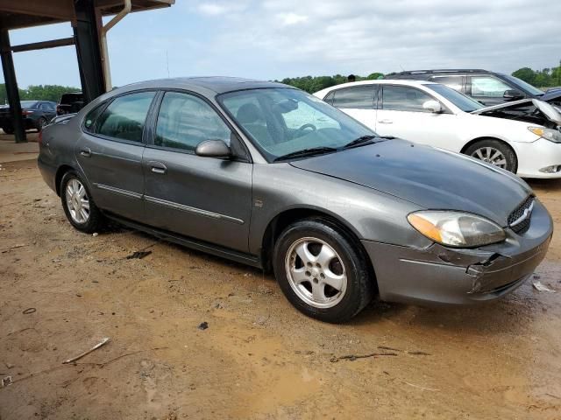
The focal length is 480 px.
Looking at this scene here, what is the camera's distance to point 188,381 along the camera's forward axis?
2562 millimetres

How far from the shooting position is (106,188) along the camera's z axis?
14.8 ft

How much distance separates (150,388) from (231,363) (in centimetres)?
46

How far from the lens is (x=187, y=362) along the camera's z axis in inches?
108

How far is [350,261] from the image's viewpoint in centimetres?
289

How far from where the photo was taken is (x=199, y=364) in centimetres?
272

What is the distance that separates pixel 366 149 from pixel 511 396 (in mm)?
1957

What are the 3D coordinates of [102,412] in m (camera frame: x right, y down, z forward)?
(-0.87, 0.99, 2.34)

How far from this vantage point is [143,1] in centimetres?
1210

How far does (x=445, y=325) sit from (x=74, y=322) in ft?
8.10

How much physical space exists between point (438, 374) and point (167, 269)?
2398 millimetres

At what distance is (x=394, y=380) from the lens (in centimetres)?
255

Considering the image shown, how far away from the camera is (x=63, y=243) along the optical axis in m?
4.84

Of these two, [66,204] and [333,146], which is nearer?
[333,146]

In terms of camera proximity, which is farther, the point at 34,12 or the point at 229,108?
the point at 34,12

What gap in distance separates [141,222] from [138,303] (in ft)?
3.34

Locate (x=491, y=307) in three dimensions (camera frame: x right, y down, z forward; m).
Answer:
(1.47, 0.68, 3.33)

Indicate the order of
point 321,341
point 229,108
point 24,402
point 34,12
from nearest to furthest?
point 24,402, point 321,341, point 229,108, point 34,12

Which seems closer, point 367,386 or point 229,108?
point 367,386

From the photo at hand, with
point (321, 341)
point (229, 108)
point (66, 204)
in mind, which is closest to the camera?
point (321, 341)

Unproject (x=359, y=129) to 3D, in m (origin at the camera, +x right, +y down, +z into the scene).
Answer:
(0.69, -0.70, 4.19)

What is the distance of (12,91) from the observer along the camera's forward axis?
14.6m

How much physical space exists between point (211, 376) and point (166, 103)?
7.76 ft
